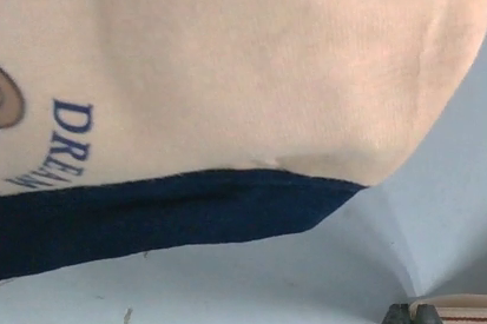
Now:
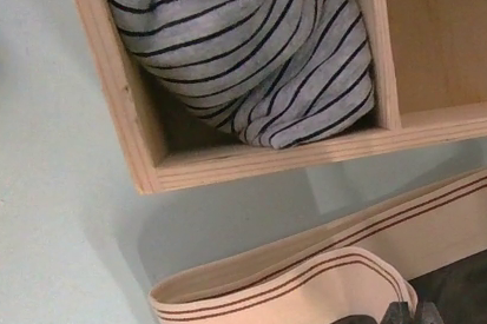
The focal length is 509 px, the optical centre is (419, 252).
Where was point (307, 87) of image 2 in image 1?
out of view
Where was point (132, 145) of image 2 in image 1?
out of view
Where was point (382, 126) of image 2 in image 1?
out of view
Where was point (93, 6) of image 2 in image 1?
out of view
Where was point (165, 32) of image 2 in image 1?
out of view
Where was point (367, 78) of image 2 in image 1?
out of view
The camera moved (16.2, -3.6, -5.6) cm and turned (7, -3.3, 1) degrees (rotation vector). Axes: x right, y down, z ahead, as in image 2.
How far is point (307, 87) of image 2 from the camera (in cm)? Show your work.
In image 1: out of view, so can't triangulate
Depth: about 15.6 cm
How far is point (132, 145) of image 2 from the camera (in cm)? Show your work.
In image 1: out of view, so can't triangulate
Depth: about 14.1 cm
